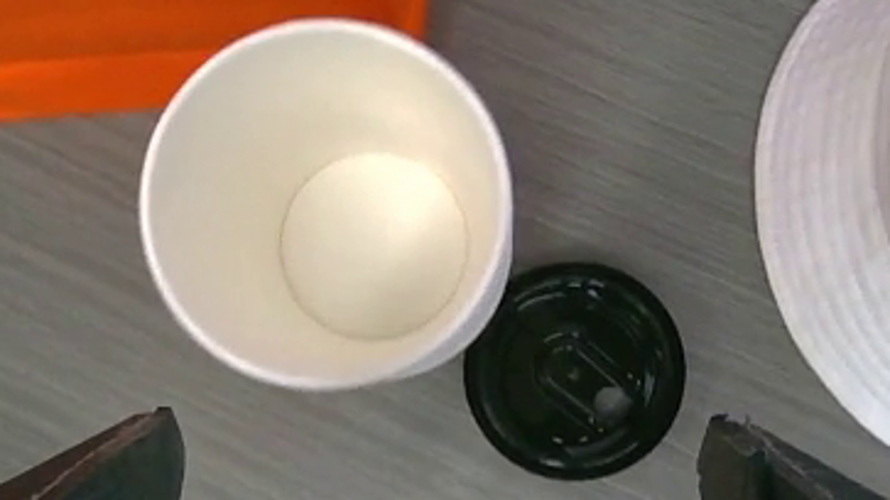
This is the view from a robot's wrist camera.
1. Operator question: is the black lid to the gripper's left in this view? (yes/no)
No.
2. Operator question: is the cup to the gripper's left in this view? (yes/no)
Yes.
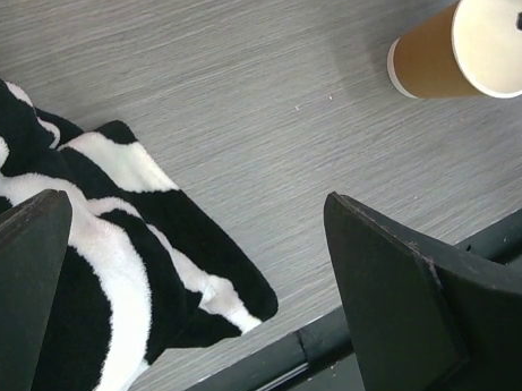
3. Operator question: is the cup to the gripper's left in this view? (yes/no)
No.
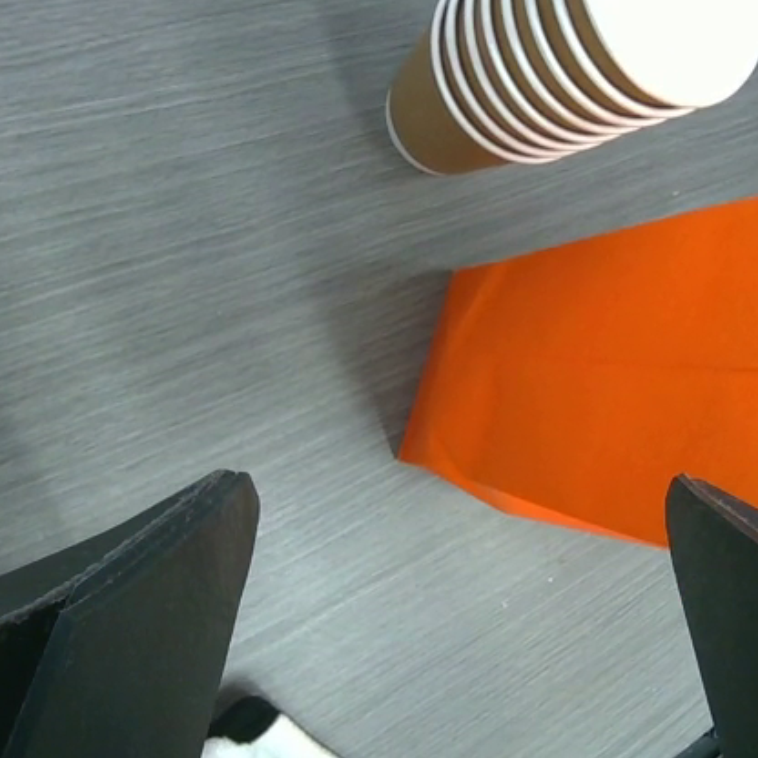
4. Operator question: is the orange bag at (706,343) to the gripper's left in this view? (yes/no)
No.
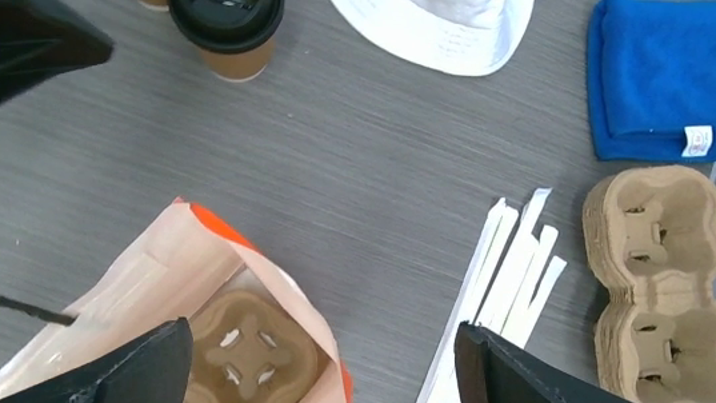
5. Operator question: is the white hat to the gripper's left in this view? (yes/no)
No.
